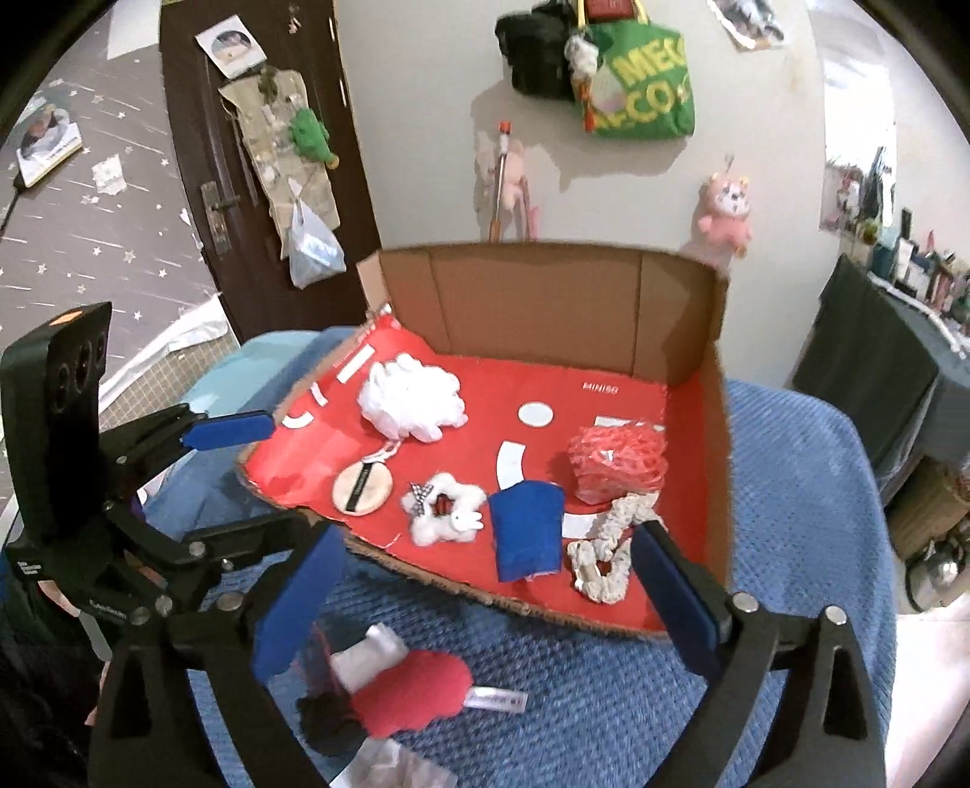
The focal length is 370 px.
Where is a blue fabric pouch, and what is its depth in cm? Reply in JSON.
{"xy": [527, 513], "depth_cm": 25.0}
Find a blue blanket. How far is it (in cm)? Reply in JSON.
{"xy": [611, 704], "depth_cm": 15.8}
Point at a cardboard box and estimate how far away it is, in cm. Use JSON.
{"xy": [635, 313], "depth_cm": 31.3}
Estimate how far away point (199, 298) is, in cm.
83.0
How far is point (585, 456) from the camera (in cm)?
23.4
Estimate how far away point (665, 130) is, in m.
0.68
